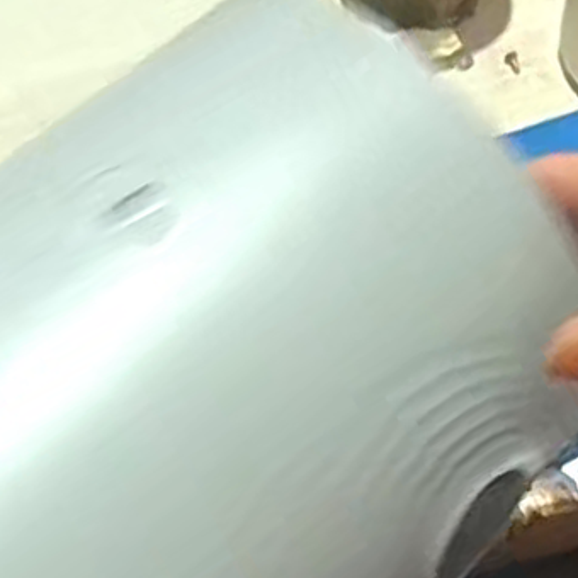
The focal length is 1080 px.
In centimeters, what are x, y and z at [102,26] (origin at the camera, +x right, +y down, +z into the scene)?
(-10.6, -15.0, 62.2)

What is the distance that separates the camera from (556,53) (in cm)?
59.1

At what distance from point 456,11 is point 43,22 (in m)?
0.24

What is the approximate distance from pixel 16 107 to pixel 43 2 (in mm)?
80

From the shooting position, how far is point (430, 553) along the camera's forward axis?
25.3cm

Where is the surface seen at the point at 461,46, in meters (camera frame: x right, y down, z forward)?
(0.095, -0.134, 0.587)

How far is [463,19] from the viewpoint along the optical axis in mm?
611

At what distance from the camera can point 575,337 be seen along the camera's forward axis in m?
0.23

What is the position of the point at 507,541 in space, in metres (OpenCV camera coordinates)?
(0.081, 0.092, 0.406)

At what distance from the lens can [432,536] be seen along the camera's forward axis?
25.2cm

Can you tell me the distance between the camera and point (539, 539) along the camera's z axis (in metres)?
0.41

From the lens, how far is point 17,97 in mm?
596

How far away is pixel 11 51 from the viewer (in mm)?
615

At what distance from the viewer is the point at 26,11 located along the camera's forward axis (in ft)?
2.07
